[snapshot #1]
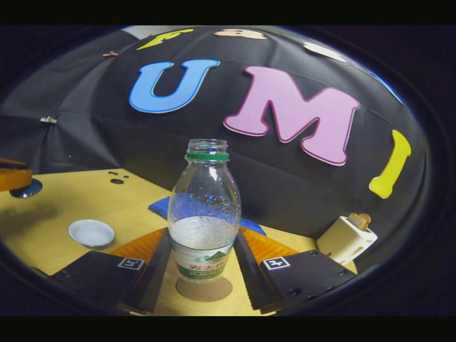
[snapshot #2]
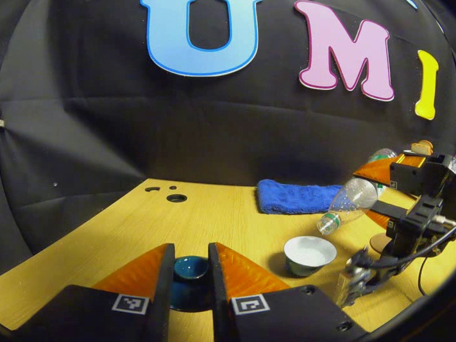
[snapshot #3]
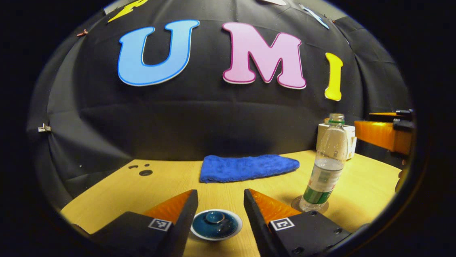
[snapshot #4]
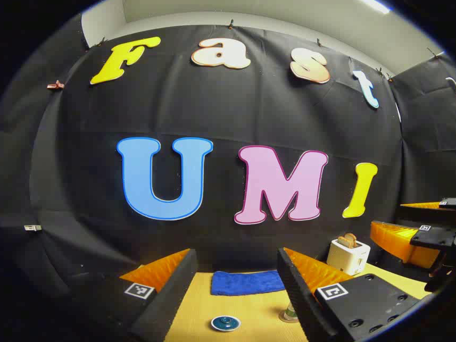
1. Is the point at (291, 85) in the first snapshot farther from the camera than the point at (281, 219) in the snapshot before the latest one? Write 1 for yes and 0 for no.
1
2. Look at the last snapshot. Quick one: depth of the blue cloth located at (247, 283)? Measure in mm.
551mm
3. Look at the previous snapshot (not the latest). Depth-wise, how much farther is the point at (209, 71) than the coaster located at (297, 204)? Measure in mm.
184mm
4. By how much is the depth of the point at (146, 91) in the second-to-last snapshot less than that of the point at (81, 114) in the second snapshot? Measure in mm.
110mm
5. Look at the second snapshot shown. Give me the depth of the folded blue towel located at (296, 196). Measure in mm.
557mm
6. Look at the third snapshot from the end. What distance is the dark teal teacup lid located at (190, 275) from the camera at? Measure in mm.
116mm
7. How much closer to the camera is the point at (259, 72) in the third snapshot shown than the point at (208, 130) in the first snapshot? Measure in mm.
76mm
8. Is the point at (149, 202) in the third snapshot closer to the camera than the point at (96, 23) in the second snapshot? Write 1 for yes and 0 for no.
1
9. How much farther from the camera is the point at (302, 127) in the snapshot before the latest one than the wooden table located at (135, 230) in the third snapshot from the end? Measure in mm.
176mm
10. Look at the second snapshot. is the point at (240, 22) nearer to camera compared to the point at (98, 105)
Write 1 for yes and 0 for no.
1
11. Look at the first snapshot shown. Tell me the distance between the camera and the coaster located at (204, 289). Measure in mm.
182mm
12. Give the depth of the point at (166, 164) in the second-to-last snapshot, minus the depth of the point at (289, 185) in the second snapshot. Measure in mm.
-125mm
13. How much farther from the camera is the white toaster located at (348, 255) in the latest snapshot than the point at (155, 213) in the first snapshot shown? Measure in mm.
101mm
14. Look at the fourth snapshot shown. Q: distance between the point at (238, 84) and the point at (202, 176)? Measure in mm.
416mm
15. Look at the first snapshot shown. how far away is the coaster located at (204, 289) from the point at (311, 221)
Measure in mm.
447mm
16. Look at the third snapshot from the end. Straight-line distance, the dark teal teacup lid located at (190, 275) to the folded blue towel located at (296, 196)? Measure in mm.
491mm
